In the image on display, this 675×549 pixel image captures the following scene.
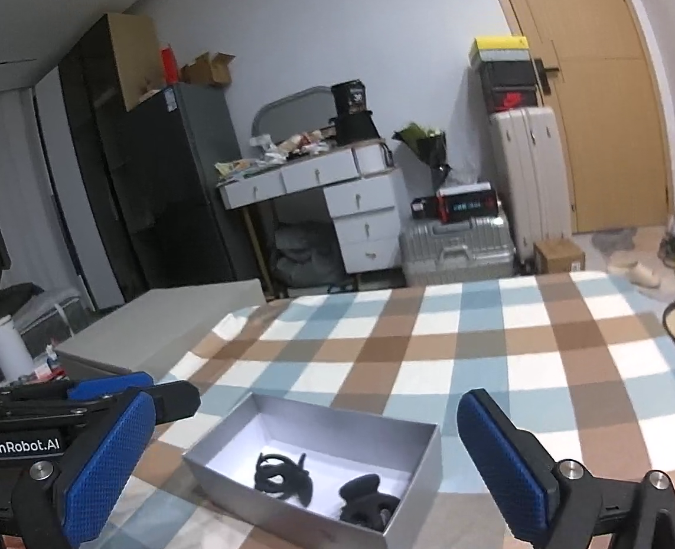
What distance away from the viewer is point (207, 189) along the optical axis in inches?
77.46

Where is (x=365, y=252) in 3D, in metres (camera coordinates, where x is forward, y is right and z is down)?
(1.829, 0.143, -0.112)

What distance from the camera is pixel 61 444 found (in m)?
0.094

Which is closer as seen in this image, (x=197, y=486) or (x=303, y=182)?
(x=197, y=486)

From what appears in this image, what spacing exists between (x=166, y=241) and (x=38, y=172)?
1.740 meters

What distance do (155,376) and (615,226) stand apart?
236.4 centimetres

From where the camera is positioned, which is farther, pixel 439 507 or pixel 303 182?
pixel 303 182

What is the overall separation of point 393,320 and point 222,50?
238.7cm

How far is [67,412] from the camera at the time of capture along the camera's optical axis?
0.338 feet

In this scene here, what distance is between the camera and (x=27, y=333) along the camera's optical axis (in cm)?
119.1

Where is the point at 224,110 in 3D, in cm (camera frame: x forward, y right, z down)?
(217.6, -73.8, -110.5)

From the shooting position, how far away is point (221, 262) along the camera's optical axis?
2103 millimetres

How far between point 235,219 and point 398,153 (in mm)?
1039

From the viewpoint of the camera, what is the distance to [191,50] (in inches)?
83.93

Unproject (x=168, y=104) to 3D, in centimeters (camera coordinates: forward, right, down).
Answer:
(180.0, -96.7, -100.9)

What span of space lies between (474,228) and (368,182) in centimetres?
57.2

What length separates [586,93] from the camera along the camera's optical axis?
1.518m

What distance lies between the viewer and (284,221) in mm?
2352

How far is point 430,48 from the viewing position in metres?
1.725

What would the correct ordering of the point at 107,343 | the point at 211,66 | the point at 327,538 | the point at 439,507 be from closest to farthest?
the point at 327,538 < the point at 439,507 < the point at 107,343 < the point at 211,66

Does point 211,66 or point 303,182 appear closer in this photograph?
point 303,182

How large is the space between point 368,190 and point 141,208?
62.99 inches

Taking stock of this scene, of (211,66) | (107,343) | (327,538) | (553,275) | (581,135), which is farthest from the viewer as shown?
(211,66)
